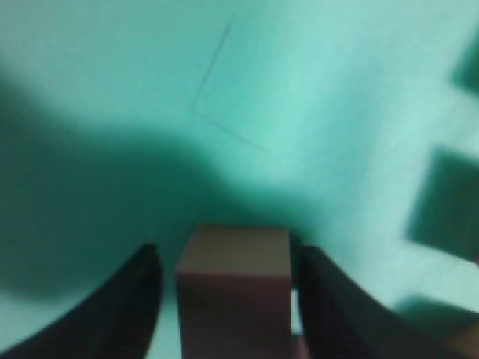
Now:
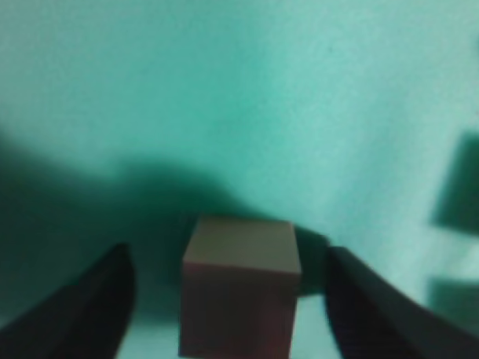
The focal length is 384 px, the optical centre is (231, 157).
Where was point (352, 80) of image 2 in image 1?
out of view
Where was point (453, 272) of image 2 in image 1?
[462, 149]
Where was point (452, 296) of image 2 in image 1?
[454, 178]
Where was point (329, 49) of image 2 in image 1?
out of view
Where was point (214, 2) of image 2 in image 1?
out of view
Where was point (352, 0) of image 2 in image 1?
out of view
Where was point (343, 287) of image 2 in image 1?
on the gripper
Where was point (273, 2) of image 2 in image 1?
out of view
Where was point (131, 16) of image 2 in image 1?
out of view
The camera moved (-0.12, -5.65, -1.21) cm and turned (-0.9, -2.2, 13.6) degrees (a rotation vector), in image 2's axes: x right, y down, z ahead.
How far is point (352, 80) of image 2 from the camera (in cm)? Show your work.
In image 1: out of view, so can't triangulate
Depth ≈ 11.3 cm
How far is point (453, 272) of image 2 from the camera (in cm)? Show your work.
In image 1: (462, 149)
Lens distortion: small
Without the rotation = (462, 149) rotated by (0.9, 2.2, -13.6) degrees = (473, 85)
Parallax in y = 85 − 272 = -187 px
Pixels from centre = 85 − 157 = -72 px
Depth = (focal length × move down − pixels from centre × move ahead) ÷ parallax = (384 × (-5.65) − (-72) × (-1.21)) ÷ (-187) = (-2169.6 − 87.12) ÷ (-187) = -2256.72 ÷ (-187) = 12.1 cm
